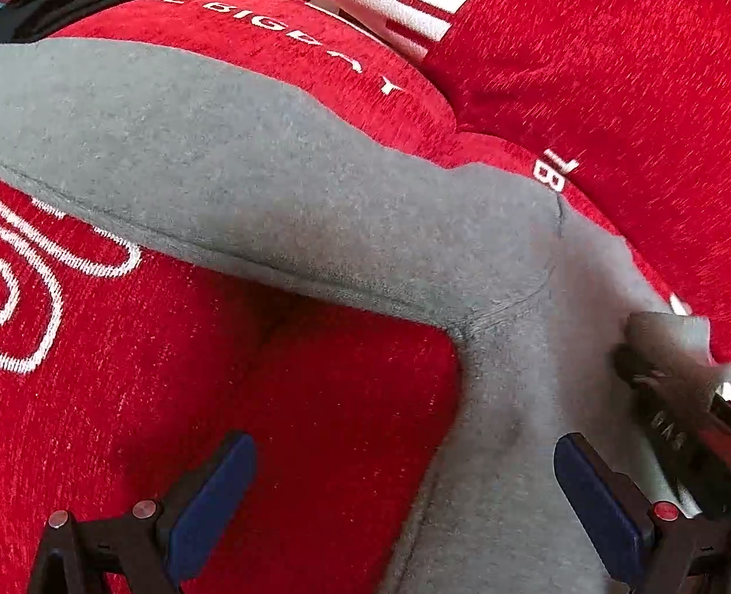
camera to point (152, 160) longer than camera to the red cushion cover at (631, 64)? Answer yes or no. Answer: No.
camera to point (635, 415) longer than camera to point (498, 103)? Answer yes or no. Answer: No.
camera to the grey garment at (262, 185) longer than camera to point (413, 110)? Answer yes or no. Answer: No.
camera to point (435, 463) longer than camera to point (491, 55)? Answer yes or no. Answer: No.
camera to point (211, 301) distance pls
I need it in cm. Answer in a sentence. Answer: In camera coordinates, point (211, 301) has a depth of 13.2 cm.
